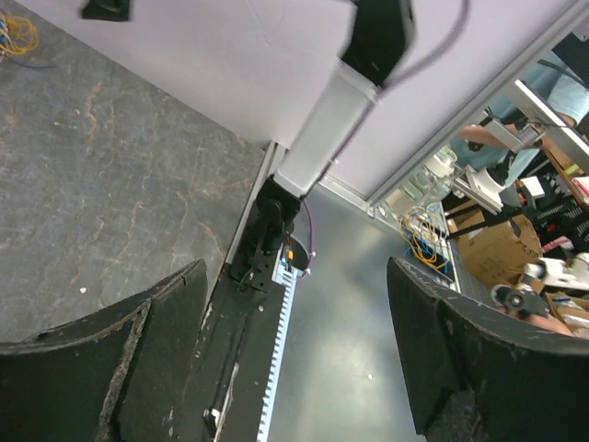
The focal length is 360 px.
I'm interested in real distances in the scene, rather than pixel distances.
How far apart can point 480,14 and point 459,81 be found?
0.12m

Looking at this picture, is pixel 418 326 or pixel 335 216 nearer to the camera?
pixel 418 326

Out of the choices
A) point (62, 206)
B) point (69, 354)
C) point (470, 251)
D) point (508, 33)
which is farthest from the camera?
point (470, 251)

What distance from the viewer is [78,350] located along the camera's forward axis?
64 mm

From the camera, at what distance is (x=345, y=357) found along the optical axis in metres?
0.59

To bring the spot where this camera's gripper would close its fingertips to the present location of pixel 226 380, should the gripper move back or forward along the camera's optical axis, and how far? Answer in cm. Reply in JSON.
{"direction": "forward", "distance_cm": 31.8}

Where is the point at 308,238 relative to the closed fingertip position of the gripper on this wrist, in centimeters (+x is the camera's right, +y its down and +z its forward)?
(1.9, 1.3, 57.0)

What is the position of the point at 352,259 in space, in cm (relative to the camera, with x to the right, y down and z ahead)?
(11.0, 7.8, 75.5)

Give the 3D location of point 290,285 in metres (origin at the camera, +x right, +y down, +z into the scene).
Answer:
(-0.017, 0.110, 0.618)

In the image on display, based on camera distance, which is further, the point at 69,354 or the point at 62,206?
the point at 62,206

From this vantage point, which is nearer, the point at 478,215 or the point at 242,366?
the point at 242,366

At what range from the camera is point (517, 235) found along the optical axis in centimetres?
255.3

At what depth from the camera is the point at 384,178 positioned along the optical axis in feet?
2.88

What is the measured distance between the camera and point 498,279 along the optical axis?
8.996 ft

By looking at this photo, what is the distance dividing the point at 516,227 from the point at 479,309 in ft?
9.88

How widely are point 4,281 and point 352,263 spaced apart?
1.830 ft

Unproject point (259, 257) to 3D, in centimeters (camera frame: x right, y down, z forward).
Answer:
(-6.8, 5.9, 60.0)

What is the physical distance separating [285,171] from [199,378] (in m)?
0.29

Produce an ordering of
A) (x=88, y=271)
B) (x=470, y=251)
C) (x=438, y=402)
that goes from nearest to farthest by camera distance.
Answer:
(x=438, y=402)
(x=88, y=271)
(x=470, y=251)

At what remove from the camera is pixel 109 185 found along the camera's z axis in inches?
21.38

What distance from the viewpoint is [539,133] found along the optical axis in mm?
860

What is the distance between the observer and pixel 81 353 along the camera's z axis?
0.209 ft

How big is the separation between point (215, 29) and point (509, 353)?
77.7 centimetres

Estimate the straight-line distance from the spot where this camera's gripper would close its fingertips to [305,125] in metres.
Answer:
0.35

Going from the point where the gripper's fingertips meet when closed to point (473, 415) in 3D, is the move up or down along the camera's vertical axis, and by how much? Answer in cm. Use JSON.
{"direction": "down", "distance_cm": 2.2}

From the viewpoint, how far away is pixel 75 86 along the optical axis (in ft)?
2.03

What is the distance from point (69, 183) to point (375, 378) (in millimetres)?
560
